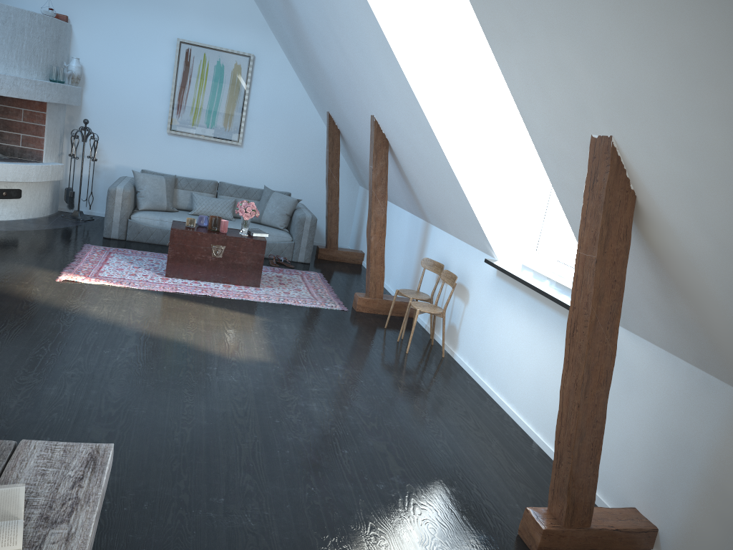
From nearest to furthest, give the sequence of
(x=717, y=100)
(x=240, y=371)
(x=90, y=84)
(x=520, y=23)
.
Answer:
(x=717, y=100)
(x=520, y=23)
(x=240, y=371)
(x=90, y=84)

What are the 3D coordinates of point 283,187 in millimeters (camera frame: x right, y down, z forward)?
(-1165, -1215, 8865)

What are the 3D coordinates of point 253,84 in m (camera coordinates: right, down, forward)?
(-1.50, -2.53, 8.41)

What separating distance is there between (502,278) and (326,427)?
6.01 feet

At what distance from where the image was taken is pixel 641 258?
2790 millimetres

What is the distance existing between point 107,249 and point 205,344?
273 cm

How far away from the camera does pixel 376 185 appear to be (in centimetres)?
596

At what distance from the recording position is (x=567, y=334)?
110 inches

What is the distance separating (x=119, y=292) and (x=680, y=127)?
15.3 ft

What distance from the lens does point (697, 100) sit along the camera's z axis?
1906 millimetres

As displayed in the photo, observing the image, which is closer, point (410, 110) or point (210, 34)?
point (410, 110)

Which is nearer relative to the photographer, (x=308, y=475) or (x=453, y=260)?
(x=308, y=475)

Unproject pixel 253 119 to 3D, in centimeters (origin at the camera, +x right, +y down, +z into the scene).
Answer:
(-152, -208, 853)

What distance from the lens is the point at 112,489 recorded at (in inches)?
110

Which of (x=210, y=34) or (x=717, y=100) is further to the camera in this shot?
(x=210, y=34)

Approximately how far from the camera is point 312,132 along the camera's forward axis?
8.77 metres

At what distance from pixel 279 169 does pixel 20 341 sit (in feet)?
16.9

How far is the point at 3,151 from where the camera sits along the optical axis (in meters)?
7.41

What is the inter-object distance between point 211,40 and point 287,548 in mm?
7111

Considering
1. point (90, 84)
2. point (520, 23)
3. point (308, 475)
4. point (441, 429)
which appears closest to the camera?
point (520, 23)

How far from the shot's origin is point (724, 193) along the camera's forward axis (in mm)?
2035

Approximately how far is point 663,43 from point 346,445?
2.55 metres

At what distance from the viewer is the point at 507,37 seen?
108 inches
